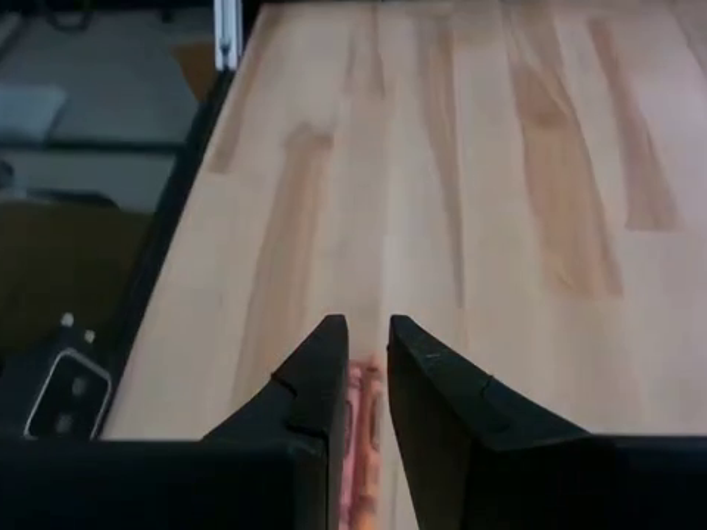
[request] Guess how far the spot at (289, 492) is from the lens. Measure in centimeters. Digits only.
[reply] 3.4
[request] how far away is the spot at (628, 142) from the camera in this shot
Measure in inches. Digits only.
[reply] 13.2
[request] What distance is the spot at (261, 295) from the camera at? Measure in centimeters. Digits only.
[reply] 28.3
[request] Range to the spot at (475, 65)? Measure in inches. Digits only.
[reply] 15.6
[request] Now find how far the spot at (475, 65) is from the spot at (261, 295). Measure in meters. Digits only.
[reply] 0.264
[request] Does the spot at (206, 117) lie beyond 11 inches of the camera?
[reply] yes
